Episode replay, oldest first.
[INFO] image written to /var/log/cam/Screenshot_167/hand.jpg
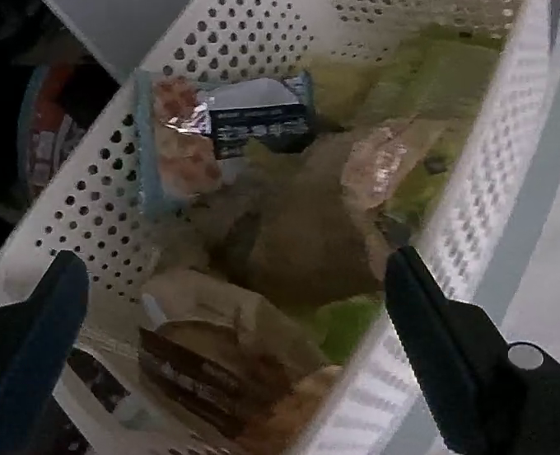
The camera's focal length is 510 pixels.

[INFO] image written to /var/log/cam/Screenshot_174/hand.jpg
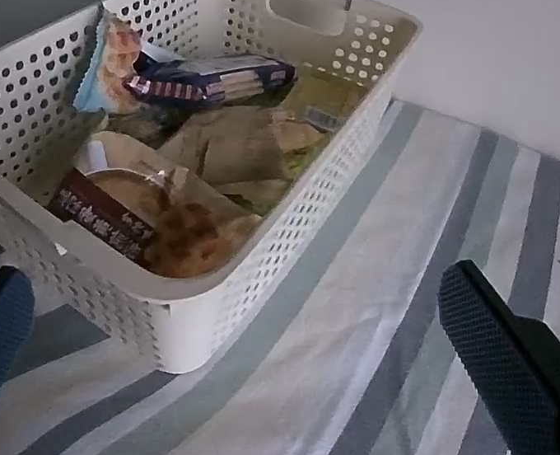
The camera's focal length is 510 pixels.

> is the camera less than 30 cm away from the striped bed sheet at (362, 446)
Yes
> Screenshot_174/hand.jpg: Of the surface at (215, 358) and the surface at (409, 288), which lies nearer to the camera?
surface at (215, 358)
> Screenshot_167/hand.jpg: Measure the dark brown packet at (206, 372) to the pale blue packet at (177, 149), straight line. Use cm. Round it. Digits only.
11
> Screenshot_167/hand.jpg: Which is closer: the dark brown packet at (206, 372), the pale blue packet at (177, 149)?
dark brown packet
